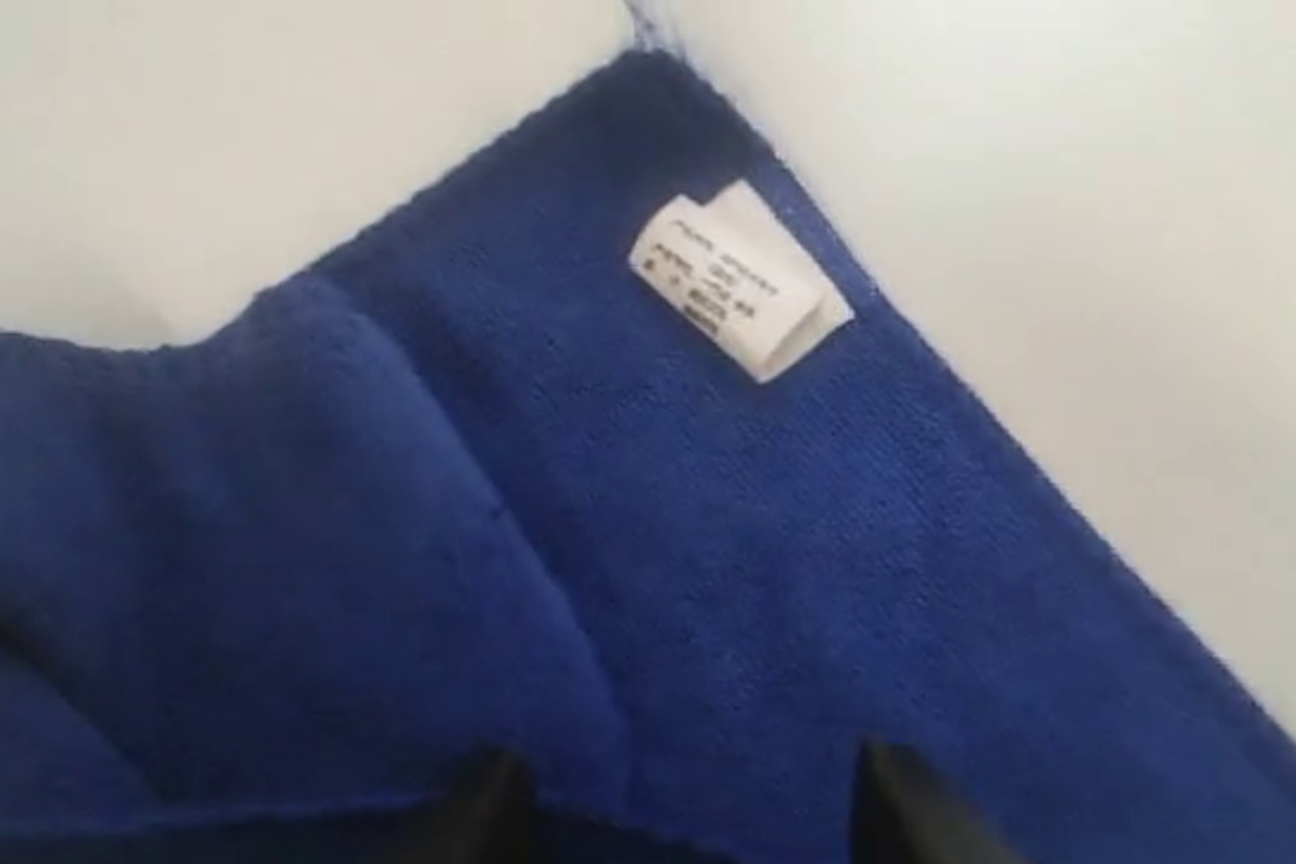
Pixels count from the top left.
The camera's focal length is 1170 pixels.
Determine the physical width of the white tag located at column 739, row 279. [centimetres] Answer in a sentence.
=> The breadth of the white tag located at column 739, row 279 is about 1.8 centimetres.
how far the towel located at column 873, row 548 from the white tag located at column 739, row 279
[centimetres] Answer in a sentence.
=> The vector from the towel located at column 873, row 548 to the white tag located at column 739, row 279 has a length of 3.8 centimetres.
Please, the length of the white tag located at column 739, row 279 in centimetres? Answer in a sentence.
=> In real life, the white tag located at column 739, row 279 is about 2.7 centimetres long.
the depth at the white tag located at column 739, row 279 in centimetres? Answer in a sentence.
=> The range from the camera to the white tag located at column 739, row 279 is 15.0 centimetres.
